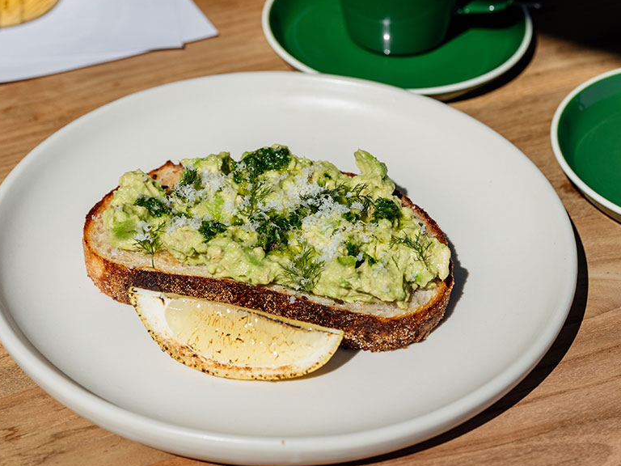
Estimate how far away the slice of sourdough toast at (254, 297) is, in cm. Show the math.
Edges: (85, 269), (450, 274)
Physical size ≈ 16.8 cm
Size in pixels = sqrt((450 - 85)^2 + (274 - 269)^2) = 365 px
Focal length ≈ 1630 px
Distance = focal length * physical size / size in pixels = 1630 * 16.8 / 365 = 75.0 cm
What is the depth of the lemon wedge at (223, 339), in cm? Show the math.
Edges: (129, 296), (343, 338)
Physical size ≈ 9.7 cm
Size in pixels = sqrt((343 - 129)^2 + (338 - 296)^2) = 218 px
Distance = focal length * physical size / size in pixels = 1630 * 9.7 / 218 = 72.5 cm
